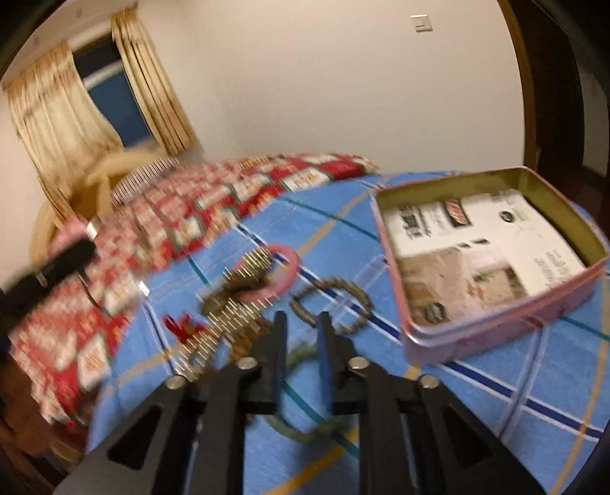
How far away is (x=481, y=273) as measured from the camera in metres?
0.149

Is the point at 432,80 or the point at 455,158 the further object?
the point at 455,158

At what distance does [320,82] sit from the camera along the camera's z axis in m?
1.129

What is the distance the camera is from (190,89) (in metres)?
1.613

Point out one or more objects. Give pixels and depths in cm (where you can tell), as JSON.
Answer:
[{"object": "pale green jade bangle", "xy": [301, 354]}, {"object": "dark beaded bracelet", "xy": [331, 300]}, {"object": "red tassel ornament", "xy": [183, 323], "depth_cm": 19.6}, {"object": "pink ring bangle", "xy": [290, 266]}, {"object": "open pink rectangular tin", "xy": [492, 327], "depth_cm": 8.9}]

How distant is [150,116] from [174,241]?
79.06 inches

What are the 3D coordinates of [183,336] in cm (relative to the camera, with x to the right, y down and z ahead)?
(-10.4, 7.0, 18.8)

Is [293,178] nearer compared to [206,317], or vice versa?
[206,317]

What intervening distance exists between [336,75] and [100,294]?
4.835ft

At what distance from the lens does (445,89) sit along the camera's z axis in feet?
2.340

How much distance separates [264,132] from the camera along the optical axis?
1760mm

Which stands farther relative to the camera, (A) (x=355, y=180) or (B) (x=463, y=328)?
(A) (x=355, y=180)

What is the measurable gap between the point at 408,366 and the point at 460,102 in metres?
1.217

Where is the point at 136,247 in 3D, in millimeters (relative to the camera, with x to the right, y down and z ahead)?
(-373, -30, 448)

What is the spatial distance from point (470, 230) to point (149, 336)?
13.56 inches

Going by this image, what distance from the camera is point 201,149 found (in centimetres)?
200.7

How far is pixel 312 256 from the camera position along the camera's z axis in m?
0.236

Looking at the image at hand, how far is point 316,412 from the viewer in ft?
0.405
